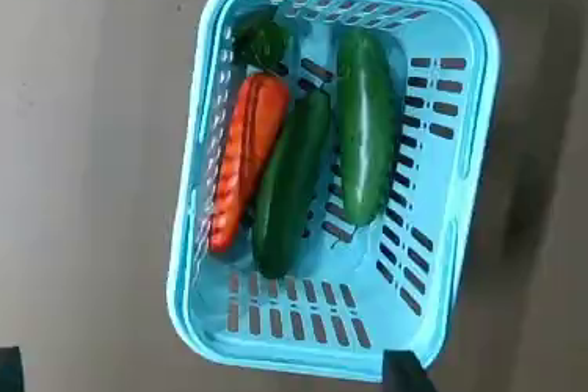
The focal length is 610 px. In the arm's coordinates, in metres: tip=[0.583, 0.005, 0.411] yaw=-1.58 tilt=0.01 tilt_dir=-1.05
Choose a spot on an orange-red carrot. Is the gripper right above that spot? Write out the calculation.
Orange-red carrot: at (243, 154)
Where the gripper would land: (229, 157)
Error right in the image ≈ 0.013 m
Error up in the image ≈ 0.002 m
Image right, in the arm's axes = (cos(yaw), sin(yaw)) = (cos(-1.58), sin(-1.58)) = (-0.009, -1.000)
Image up, in the arm's axes = (-sin(yaw), cos(yaw)) = (1.000, -0.009)
Move = error right × image right + error up × image up = 0.013 × (-0.009, -1.000) + 0.002 × (1.000, -0.009) = (0.002, -0.013) m
New position = tip + move = (0.583, 0.005) + (0.002, -0.013) = (0.585, -0.008) m
Distance to move = √(0.002² + (-0.013)²) = 0.013 m
Lined up (within 0.02 m)? 0.013 < 0.02, so yes
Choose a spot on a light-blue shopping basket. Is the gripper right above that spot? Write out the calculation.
Light-blue shopping basket: at (300, 319)
Where the gripper would land: (229, 157)
Error right in the image ≈ 0.056 m
Error up in the image ≈ -0.124 m
Image right, in the arm's axes = (cos(yaw), sin(yaw)) = (cos(-1.58), sin(-1.58)) = (-0.009, -1.000)
Image up, in the arm's axes = (-sin(yaw), cos(yaw)) = (1.000, -0.009)
Move = error right × image right + error up × image up = 0.056 × (-0.009, -1.000) + (-0.124) × (1.000, -0.009) = (-0.125, -0.055) m
New position = tip + move = (0.583, 0.005) + (-0.125, -0.055) = (0.458, -0.050) m
Distance to move = √((-0.125)² + (-0.055)²) = 0.137 m
Lined up (within 0.02 m)? 0.137 ≥ 0.02, so no
